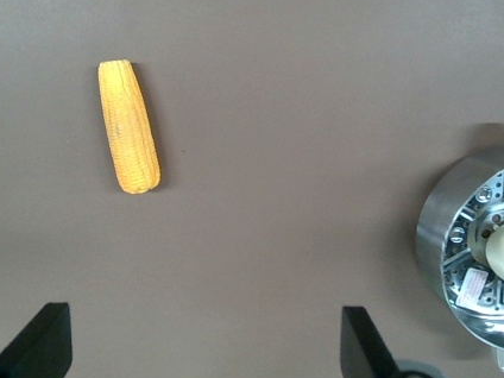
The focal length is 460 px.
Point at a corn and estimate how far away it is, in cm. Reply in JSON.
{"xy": [125, 117], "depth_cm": 51.0}
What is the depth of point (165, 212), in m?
0.573
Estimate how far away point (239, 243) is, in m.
0.580
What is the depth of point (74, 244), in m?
0.579
